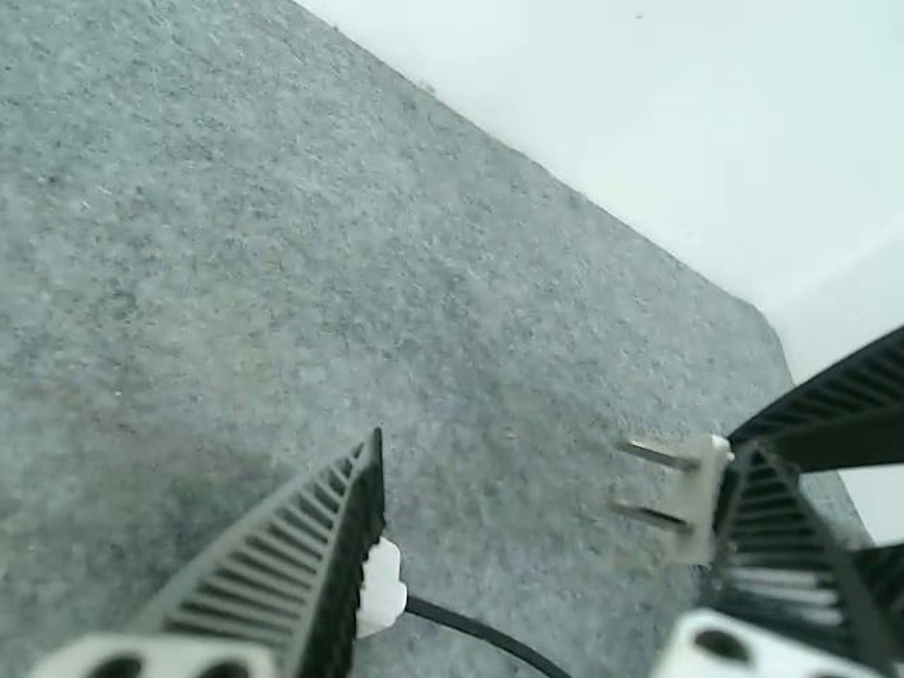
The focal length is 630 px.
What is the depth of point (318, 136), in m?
0.34
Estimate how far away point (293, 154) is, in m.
0.31
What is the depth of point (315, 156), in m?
0.33
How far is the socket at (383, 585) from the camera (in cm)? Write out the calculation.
Physical span ≈ 2.7 cm
Opposite edges: (378, 631), (389, 542)
Span in pixels = √((389 - 378)² + (631 - 542)²) = 90 px
Depth = focal length · physical span / span in pixels = 630 · 2.7 / 90 = 18.9 cm
